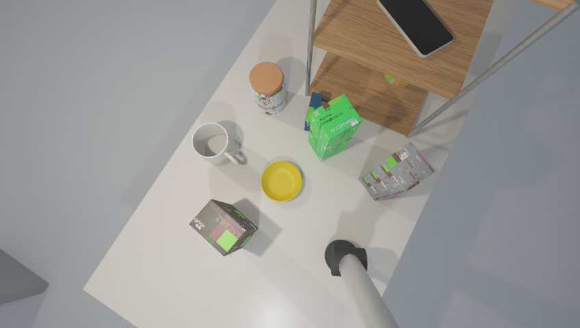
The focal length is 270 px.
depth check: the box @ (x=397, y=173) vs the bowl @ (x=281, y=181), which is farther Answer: The bowl.
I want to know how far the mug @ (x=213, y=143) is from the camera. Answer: ~74.2 cm.
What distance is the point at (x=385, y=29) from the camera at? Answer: ~53.6 cm.
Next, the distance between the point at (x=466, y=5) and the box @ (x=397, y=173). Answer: ~37.3 cm.
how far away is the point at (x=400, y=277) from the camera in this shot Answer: ~128.3 cm.
